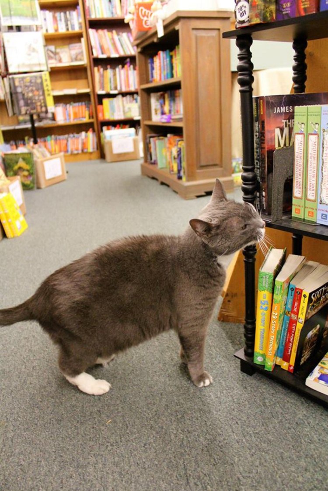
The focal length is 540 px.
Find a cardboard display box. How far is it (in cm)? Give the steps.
Pixel: (50, 170)
Edge pixels: (36, 187), (63, 154)
Size in the image = sqrt((63 - 36)^2 + (187 - 154)^2) = 43 px
Real size: about 21.6 cm
Depth = focal length * real size / size in the image = 540 * 21.6 / 43 = 271.3 cm
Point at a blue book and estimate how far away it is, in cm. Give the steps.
Pixel: (289, 305)
Edge pixels: (276, 364), (308, 260)
Size in the image = sqrt((308 - 276)^2 + (364 - 260)^2) = 109 px
Real size: about 19.6 cm
Depth = focal length * real size / size in the image = 540 * 19.6 / 109 = 97.1 cm
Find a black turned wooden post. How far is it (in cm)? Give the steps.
Pixel: (248, 179)
Edge pixels: (245, 34), (250, 356)
Size in the image = sqrt((250 - 245)^2 + (356 - 34)^2) = 322 px
Real size: about 54.7 cm
Depth = focal length * real size / size in the image = 540 * 54.7 / 322 = 91.7 cm
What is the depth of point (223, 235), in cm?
93.1
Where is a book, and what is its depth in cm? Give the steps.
Pixel: (312, 162)
Edge pixels: (309, 221), (315, 105)
Size in the image = sqrt((315 - 309)^2 + (221 - 105)^2) = 116 px
Real size: about 18.7 cm
Depth = focal length * real size / size in the image = 540 * 18.7 / 116 = 87.1 cm
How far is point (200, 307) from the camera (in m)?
0.967
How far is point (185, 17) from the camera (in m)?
1.898
